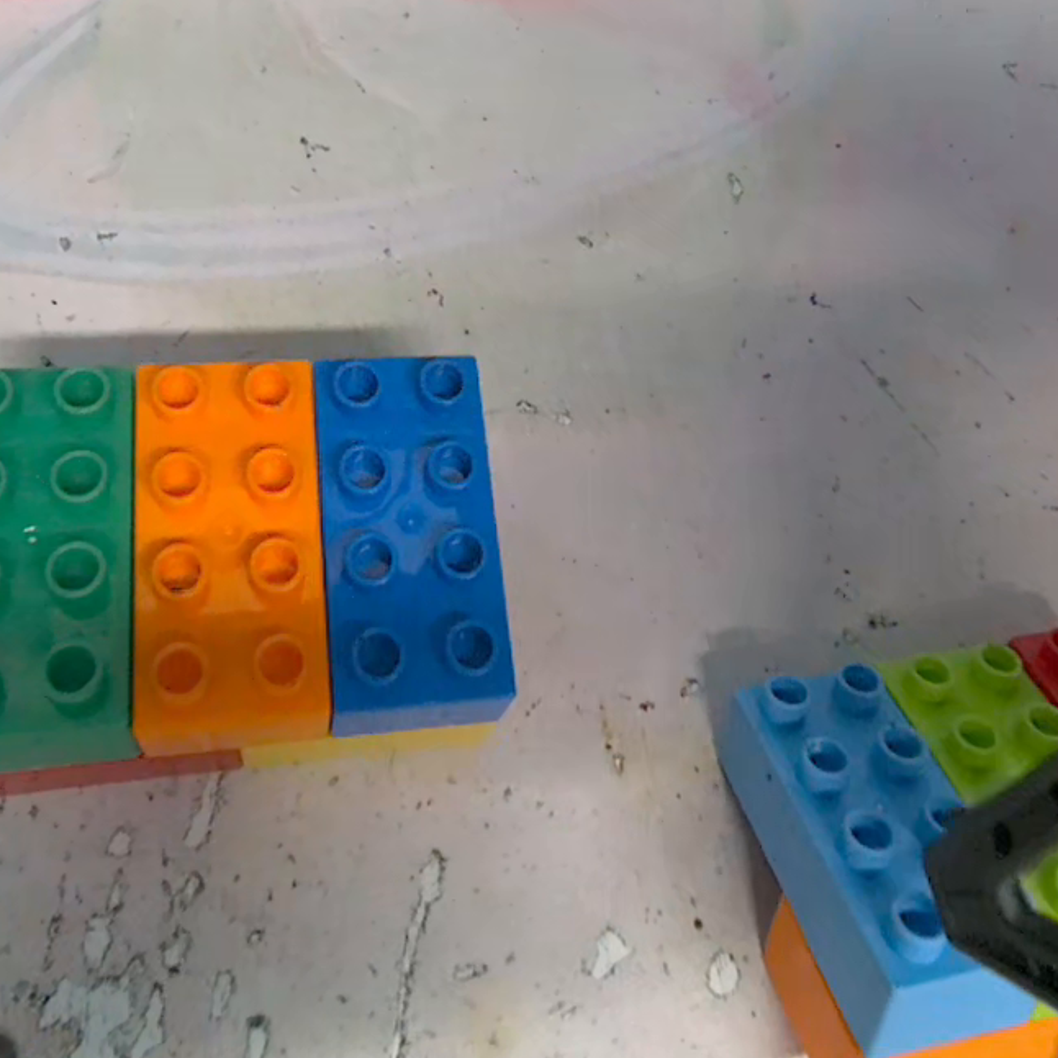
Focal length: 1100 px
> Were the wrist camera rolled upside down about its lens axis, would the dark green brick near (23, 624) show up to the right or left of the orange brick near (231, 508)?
right
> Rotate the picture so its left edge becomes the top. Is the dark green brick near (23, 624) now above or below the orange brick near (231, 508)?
above
